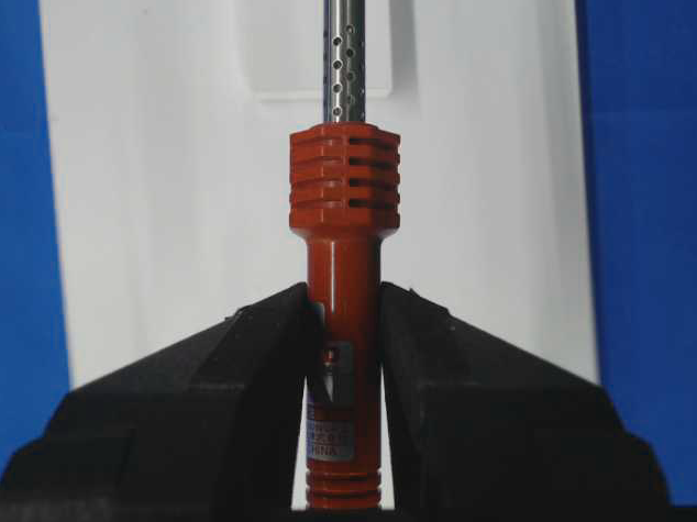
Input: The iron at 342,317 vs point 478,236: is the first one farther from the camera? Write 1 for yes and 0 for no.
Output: 0
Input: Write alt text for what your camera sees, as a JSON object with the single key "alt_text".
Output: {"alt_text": "A tool with a red-orange handle and a perforated metal shaft between two black gripper fingers, above a white surface with blue on either side."}
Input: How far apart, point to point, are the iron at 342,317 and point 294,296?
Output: 0.6 inches
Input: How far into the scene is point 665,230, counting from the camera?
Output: 12.8 inches
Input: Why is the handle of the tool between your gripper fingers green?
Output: The handle isn't green; it's a reddish orange.
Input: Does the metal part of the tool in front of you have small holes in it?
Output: Yes, it does.
